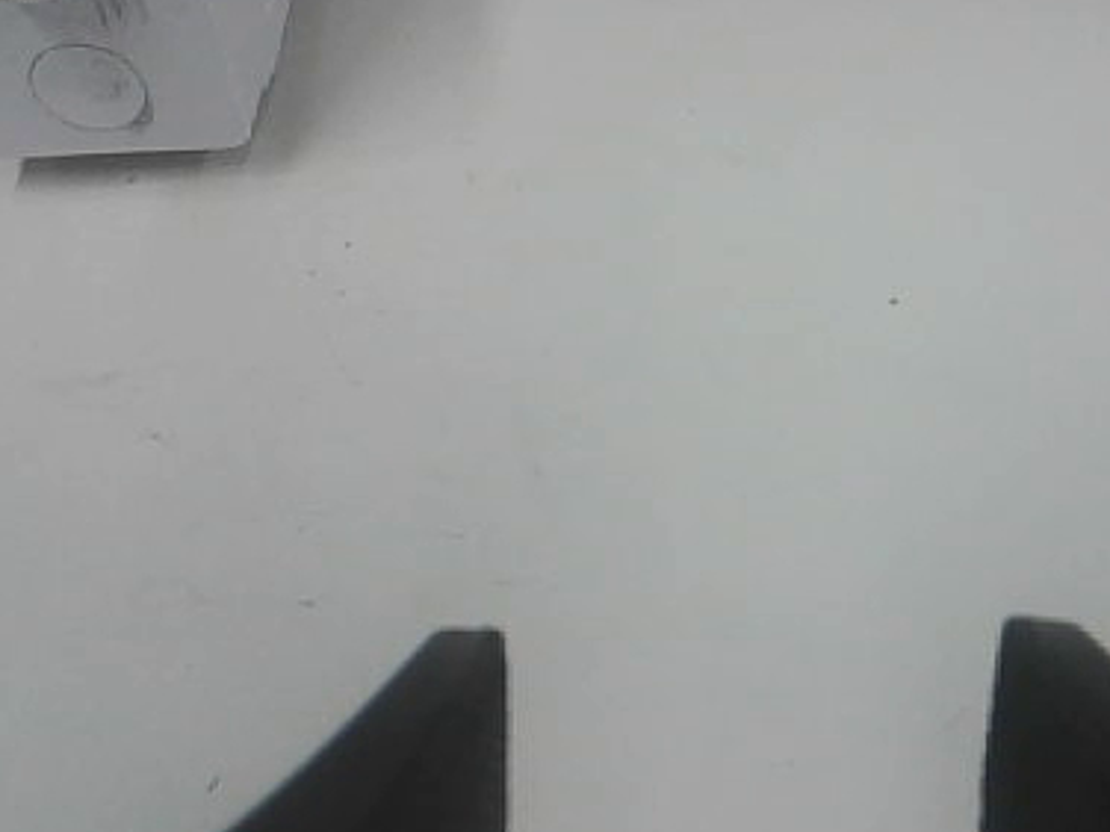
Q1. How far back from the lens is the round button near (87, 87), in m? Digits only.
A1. 0.49

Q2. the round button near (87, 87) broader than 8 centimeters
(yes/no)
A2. no

